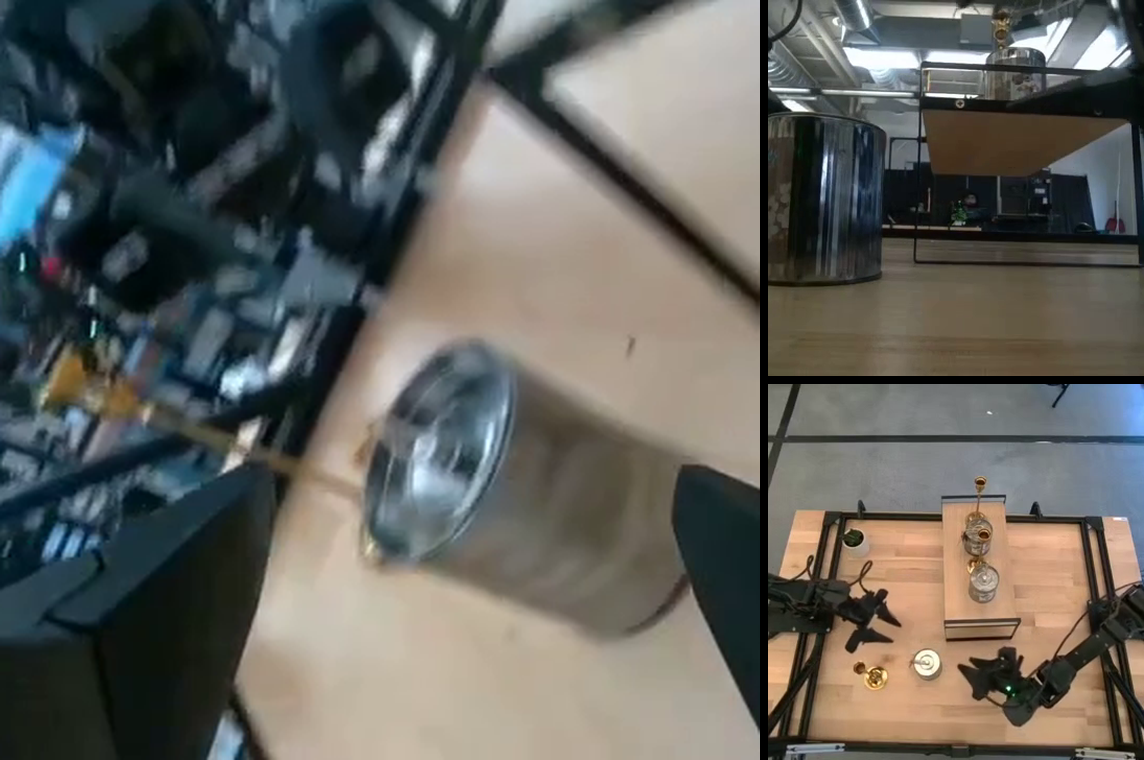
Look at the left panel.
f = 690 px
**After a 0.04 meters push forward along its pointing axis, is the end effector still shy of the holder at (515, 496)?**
yes

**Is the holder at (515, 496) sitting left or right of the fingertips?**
The holder at (515, 496) is positioned to the gripper's right.

